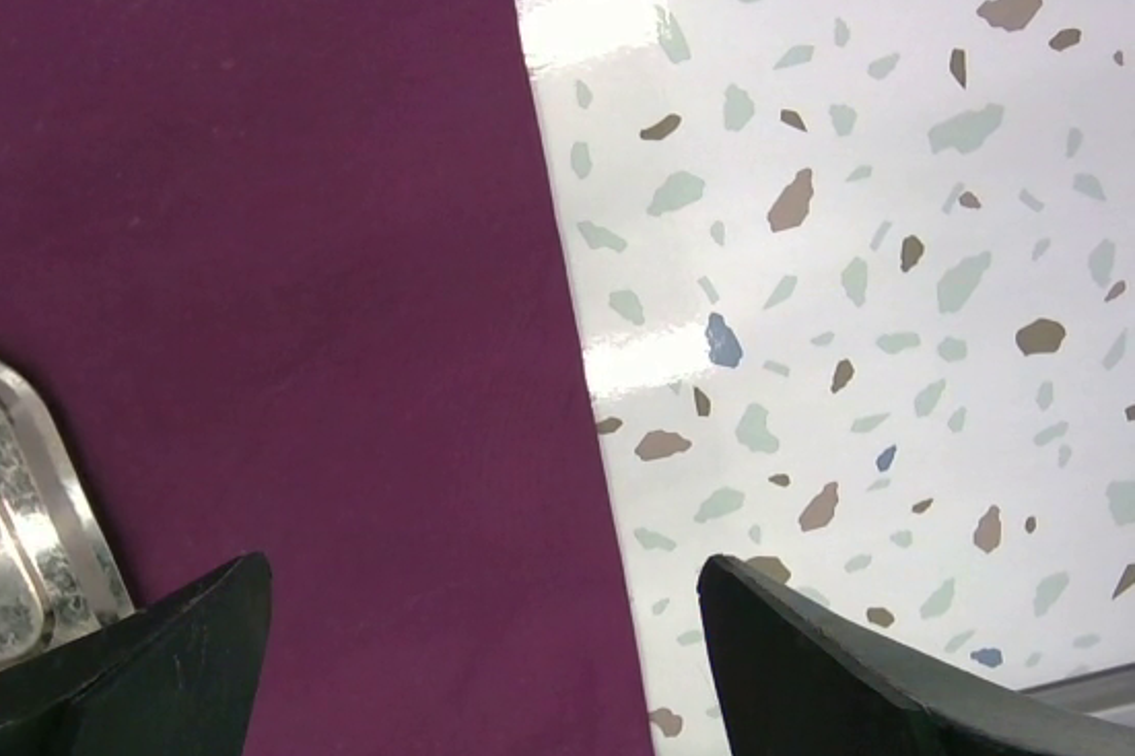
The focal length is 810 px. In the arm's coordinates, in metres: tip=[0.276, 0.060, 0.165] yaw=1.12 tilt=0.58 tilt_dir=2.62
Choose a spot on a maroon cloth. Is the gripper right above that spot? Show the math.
Maroon cloth: pixel (235, 207)
Where the gripper would land: (468, 401)
Gap right in the picture ≈ -0.077 m
Gap up in the picture ≈ 0.067 m
Picture right, in the arm's axes = (cos(yaw), sin(yaw)) = (cos(1.12), sin(1.12)) = (0.436, 0.900)
Picture up, in the arm's axes = (-sin(yaw), cos(yaw)) = (-0.900, 0.436)
Move = gap right × picture right + gap up × picture up = -0.077 × (0.436, 0.900) + 0.067 × (-0.900, 0.436) = (-0.094, -0.040) m
Goal = tip + move = (0.276, 0.060) + (-0.094, -0.040) = (0.182, 0.020) m
Length of the move = √((-0.094)² + (-0.040)²) = 0.102 m
Lined up (within 0.02 m)? 0.102 ≥ 0.02, so no
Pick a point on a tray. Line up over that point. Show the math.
Tray: pixel (33, 583)
Where the gripper would land: (468, 401)
Gap right in the picture ≈ -0.167 m
Gap up in the picture ≈ -0.069 m
Picture right, in the arm's axes = (cos(yaw), sin(yaw)) = (cos(1.12), sin(1.12)) = (0.436, 0.900)
Picture up, in the arm's axes = (-sin(yaw), cos(yaw)) = (-0.900, 0.436)
Move = gap right × picture right + gap up × picture up = -0.167 × (0.436, 0.900) + (-0.069) × (-0.900, 0.436) = (-0.011, -0.180) m
Goal = tip + move = (0.276, 0.060) + (-0.011, -0.180) = (0.265, -0.120) m
Length of the move = √((-0.011)² + (-0.180)²) = 0.180 m
Lined up before the move (within 0.02 m)? 0.180 ≥ 0.02, so no
